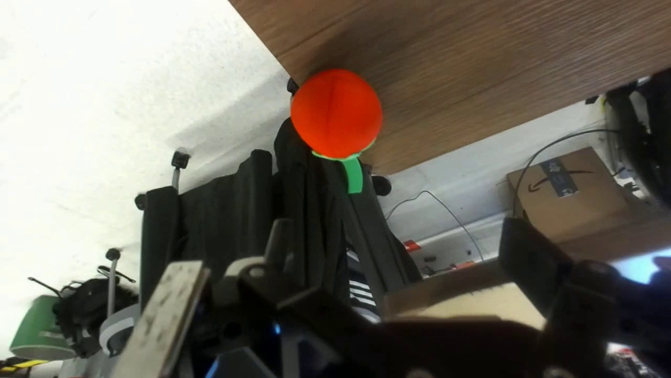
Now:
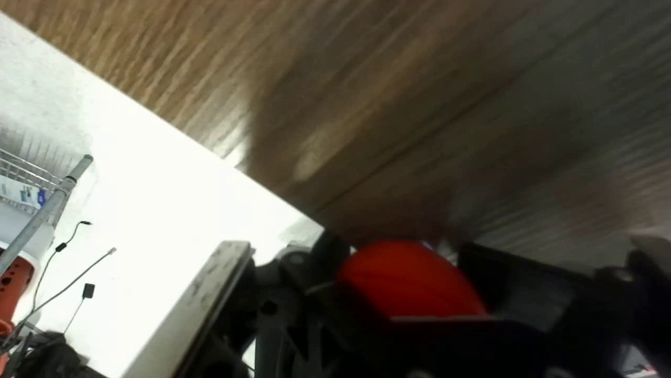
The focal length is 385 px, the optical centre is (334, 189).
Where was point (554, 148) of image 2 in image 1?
[414, 30]
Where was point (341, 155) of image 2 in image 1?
[310, 16]
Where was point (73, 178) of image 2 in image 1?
out of view
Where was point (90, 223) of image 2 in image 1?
out of view
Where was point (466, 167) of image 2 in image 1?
[373, 35]
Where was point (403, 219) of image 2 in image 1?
[335, 64]
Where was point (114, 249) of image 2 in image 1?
out of view
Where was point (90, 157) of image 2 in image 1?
out of view
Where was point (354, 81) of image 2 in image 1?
out of view
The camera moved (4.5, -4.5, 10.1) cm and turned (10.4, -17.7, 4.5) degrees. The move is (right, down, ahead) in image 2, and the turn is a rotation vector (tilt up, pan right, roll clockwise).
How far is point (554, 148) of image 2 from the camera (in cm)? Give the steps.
Same point in image 1: (414, 30)
Lens distortion: small
Without the rotation = (414, 30) rotated by (-10.4, 17.7, -4.5) degrees = (530, 84)
Parallax in y = 84 − 148 = -64 px
Pixels from centre = 84 − 189 = -105 px
Depth = (focal length × move down − pixels from centre × move ahead) ÷ parallax = (385 × (-4.5) − (-105) × 10.1) ÷ (-64) = (-1732.5 − (-1060.5)) ÷ (-64) = -672 ÷ (-64) = 10.5 cm
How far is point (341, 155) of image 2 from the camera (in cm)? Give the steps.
Same point in image 1: (310, 16)
Lens distortion: small
Without the rotation = (310, 16) rotated by (-10.4, 17.7, -4.5) degrees = (418, 90)
Parallax in x = 418 − 341 = 77 px
Pixels from centre = 418 − 334 = 84 px
Depth = (focal length × move right − pixels from centre × move ahead) ÷ parallax = (385 × 4.5 − 84 × 10.1) ÷ 77 = (1732.5 − 848.4) ÷ 77 = 884.1 ÷ 77 = 11.5 cm
